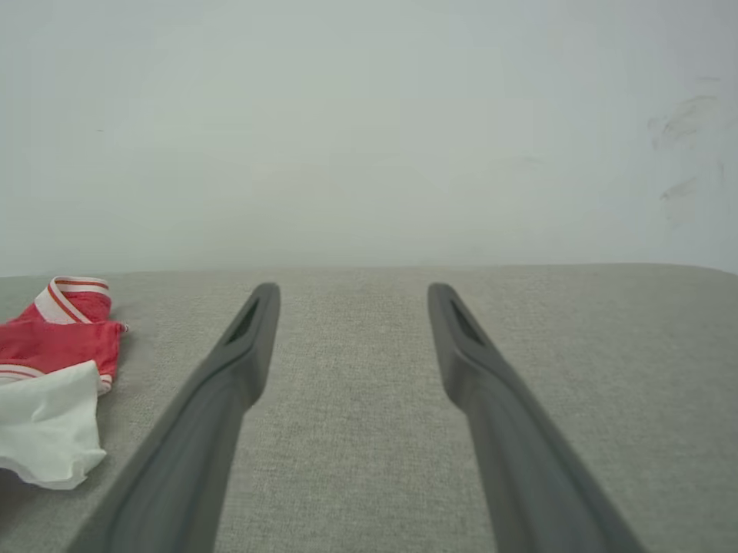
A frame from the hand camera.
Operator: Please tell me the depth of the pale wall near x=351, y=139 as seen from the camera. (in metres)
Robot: 0.544 m
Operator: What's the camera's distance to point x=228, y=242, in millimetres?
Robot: 638 mm
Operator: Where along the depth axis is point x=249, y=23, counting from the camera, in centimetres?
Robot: 48.4 cm
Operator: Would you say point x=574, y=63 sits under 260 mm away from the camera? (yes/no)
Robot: no
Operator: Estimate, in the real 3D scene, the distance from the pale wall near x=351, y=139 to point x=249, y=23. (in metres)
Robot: 0.204 m
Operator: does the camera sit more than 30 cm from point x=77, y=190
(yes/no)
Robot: yes
